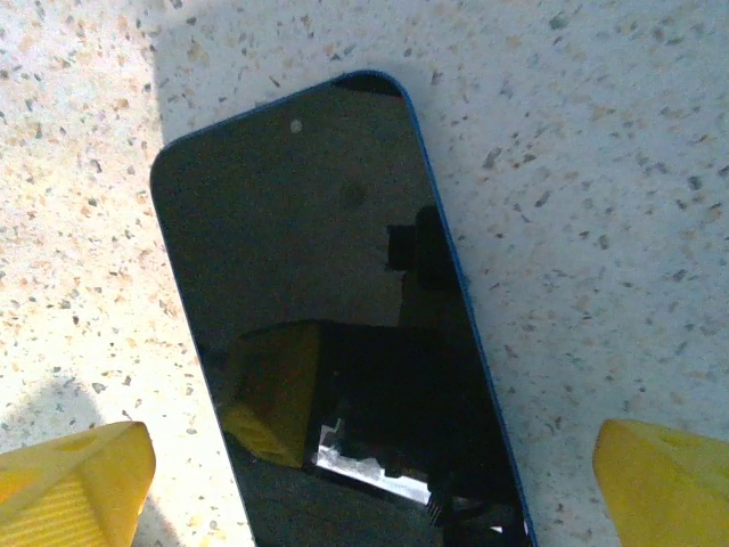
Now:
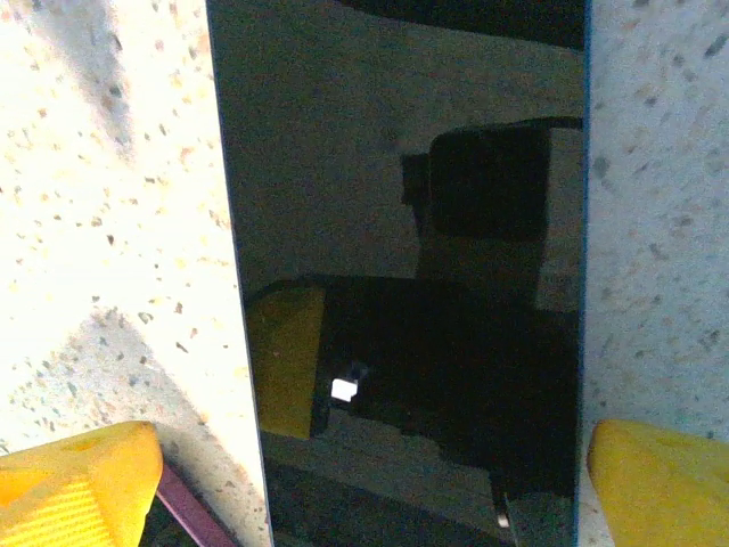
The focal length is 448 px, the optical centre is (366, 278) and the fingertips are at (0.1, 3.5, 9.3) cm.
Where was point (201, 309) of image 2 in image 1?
[145, 382]
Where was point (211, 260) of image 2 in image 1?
[157, 341]
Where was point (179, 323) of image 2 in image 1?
[126, 393]
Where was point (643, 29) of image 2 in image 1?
[490, 183]
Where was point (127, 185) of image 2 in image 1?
[93, 276]
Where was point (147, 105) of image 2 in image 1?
[117, 215]
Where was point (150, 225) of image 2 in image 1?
[110, 309]
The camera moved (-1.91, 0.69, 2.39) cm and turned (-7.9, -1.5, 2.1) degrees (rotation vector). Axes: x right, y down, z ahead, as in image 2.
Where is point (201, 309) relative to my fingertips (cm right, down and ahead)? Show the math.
Same point in image 1: (145, 382)
Lens distortion: small
Without the rotation = (145, 382) rotated by (7.9, 1.5, -2.1) degrees = (167, 325)
Disparity in x = 167 - 201 = -34 px
Pixels from centre = 167 - 366 = -199 px
Depth = (focal length · move right - pixels from centre · move ahead) / disparity = (448 · (-1.91) - (-199) · 2.39) / (-34) = (-855.68 - (-475.61)) / (-34) = -380.07 / (-34) = 11.2 cm
Right of the camera = (x - centre x) · depth / focal length = (201 - 366) · 11.2 / 448 = -4.1 cm
Down from the camera = (y - centre y) · depth / focal length = (309 - 278) · 11.2 / 448 = 0.8 cm
Offset = (right, down, depth) - fingertips = (-4.1, 0.8, 11.2) - (0.1, 3.5, 9.3) = (-4.2, -2.7, 1.9) cm
Between the fingers? no
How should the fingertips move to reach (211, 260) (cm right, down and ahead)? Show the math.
Same point in image 1: (157, 341)
Lens distortion: small
Without the rotation = (157, 341) rotated by (7.9, 1.5, -2.1) degrees = (175, 286)
Disparity in x = 175 - 211 = -36 px
Pixels from centre = 175 - 366 = -191 px
Depth = (focal length · move right - pixels from centre · move ahead) / disparity = (448 · (-1.91) - (-191) · 2.39) / (-36) = (-855.68 - (-456.49)) / (-36) = -399.19 / (-36) = 11.1 cm
Right of the camera = (x - centre x) · depth / focal length = (211 - 366) · 11.1 / 448 = -3.8 cm
Down from the camera = (y - centre y) · depth / focal length = (260 - 278) · 11.1 / 448 = -0.4 cm
Offset = (right, down, depth) - fingertips = (-3.8, -0.4, 11.1) - (0.1, 3.5, 9.3) = (-3.9, -3.9, 1.8) cm
Between the fingers? no
